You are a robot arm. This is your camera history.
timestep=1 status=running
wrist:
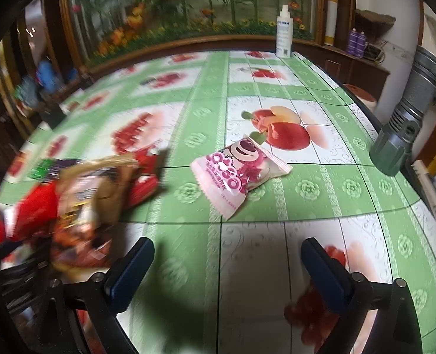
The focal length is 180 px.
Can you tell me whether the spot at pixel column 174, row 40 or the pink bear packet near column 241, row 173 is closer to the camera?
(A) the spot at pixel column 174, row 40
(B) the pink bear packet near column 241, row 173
(B) the pink bear packet near column 241, row 173
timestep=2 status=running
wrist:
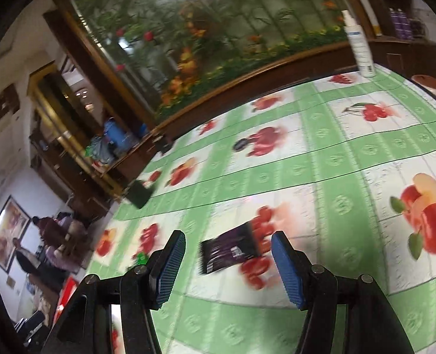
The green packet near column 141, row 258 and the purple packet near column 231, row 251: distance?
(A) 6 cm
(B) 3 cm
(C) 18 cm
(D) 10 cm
(C) 18 cm
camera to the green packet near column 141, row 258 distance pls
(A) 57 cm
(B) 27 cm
(B) 27 cm
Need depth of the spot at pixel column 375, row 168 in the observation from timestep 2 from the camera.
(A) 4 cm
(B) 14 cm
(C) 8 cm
(B) 14 cm
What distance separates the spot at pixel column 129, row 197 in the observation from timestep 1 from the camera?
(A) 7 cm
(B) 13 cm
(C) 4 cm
(B) 13 cm
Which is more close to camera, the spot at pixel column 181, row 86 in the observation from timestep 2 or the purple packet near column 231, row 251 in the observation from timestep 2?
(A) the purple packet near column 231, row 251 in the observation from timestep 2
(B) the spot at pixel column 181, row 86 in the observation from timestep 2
(A) the purple packet near column 231, row 251 in the observation from timestep 2
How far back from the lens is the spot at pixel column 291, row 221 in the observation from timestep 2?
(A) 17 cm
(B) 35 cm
(A) 17 cm
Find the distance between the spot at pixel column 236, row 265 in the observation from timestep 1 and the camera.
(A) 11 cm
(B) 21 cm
(A) 11 cm
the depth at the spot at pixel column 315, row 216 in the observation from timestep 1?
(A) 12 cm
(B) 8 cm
(A) 12 cm
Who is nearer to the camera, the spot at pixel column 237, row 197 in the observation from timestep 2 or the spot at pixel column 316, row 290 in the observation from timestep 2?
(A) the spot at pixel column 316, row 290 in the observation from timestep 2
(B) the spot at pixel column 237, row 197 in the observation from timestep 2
(A) the spot at pixel column 316, row 290 in the observation from timestep 2
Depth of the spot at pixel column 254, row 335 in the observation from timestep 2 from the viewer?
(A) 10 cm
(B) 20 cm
(A) 10 cm
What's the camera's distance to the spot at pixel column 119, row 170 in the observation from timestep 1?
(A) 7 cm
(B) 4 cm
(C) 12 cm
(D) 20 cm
(C) 12 cm
